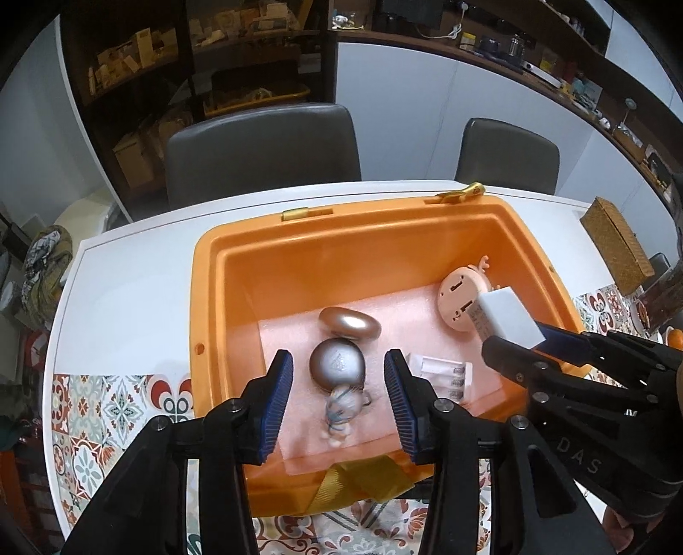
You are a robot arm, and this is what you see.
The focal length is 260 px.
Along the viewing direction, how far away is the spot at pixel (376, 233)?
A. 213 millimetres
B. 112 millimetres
A
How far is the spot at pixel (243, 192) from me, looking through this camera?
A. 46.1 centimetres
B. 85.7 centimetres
A
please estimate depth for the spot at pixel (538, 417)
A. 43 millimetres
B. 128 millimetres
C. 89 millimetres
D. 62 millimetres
D
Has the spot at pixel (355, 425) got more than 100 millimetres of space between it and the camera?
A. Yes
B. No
A
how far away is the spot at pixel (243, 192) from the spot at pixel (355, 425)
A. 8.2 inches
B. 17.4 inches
B
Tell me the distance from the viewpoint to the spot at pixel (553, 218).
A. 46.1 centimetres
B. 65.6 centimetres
A
